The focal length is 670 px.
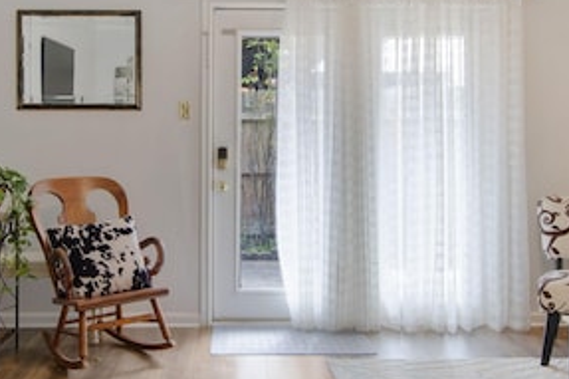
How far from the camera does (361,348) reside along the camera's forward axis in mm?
3841

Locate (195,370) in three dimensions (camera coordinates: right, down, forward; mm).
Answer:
(-455, 901, 3444)

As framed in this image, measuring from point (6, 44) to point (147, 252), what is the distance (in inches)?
61.0

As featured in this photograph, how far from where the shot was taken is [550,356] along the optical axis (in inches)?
141

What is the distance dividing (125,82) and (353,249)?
1715 millimetres

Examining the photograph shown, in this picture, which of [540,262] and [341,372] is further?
[540,262]

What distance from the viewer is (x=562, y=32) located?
415 centimetres

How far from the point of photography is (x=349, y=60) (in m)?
3.99

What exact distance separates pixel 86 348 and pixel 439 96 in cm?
245

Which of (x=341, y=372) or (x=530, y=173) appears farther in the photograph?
(x=530, y=173)

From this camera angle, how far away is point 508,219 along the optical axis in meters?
4.12

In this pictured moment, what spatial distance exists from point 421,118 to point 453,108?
0.21m

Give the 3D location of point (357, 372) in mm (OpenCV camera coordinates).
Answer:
(363, 902, 3450)

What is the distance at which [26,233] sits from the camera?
145 inches

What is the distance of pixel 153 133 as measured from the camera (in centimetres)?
405

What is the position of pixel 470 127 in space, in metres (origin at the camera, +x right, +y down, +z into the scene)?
(1.12, -0.38, 4.05)

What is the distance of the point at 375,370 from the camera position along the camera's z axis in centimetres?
349

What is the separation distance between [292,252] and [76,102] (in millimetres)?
1606

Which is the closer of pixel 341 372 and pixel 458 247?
pixel 341 372

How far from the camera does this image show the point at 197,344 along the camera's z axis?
3839 millimetres

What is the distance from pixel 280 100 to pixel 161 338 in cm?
156
